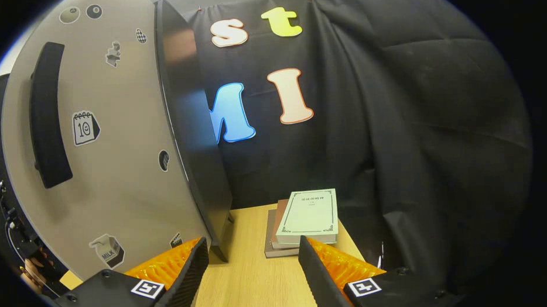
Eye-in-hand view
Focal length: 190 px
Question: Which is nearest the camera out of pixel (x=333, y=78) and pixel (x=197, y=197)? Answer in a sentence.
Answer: That would be pixel (x=197, y=197).

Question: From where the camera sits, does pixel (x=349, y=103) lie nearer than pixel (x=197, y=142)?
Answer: No

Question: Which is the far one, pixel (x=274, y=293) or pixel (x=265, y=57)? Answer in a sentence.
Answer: Pixel (x=265, y=57) is the more distant one.

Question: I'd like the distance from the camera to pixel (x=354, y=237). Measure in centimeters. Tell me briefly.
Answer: Around 74.8 cm.

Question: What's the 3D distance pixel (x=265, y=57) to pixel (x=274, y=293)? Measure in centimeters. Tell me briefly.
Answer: 100.3 cm

